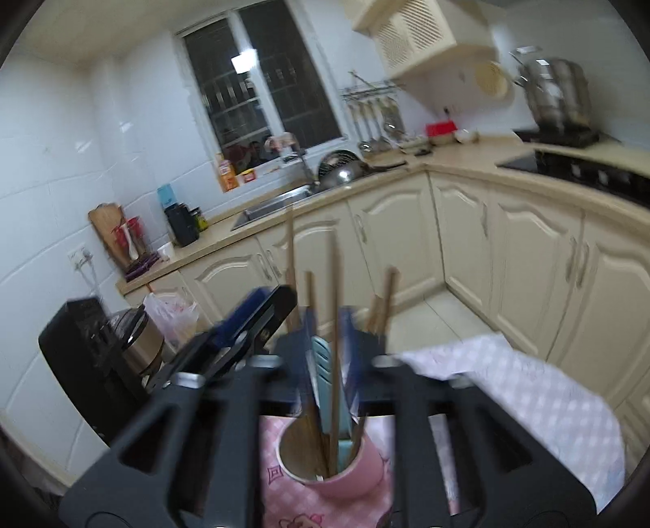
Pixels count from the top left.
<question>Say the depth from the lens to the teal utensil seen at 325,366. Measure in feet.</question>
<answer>Close to 0.6 ft.</answer>
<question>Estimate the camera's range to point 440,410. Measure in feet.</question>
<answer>It's about 0.2 ft away.</answer>
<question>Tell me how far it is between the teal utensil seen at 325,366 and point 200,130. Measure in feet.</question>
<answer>Approximately 5.4 ft.</answer>
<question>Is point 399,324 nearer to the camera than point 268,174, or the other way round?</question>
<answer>It's point 399,324.</answer>
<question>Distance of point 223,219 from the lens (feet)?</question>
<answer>That's 5.0 ft.</answer>
